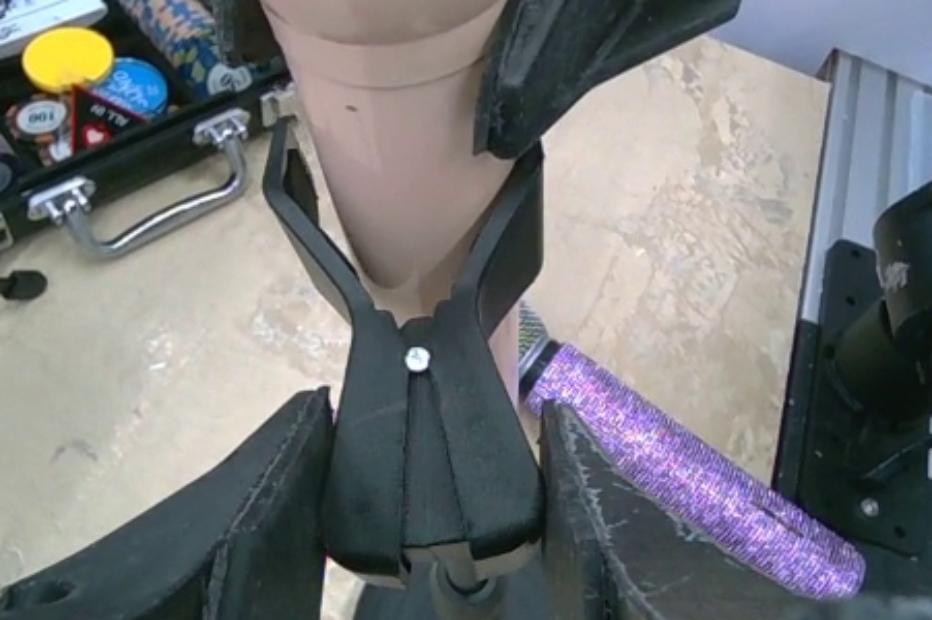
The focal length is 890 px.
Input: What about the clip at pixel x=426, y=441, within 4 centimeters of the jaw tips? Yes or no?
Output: Yes
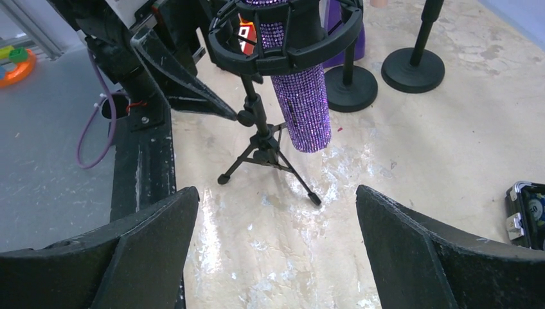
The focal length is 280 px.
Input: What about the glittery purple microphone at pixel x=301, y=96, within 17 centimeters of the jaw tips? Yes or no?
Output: Yes
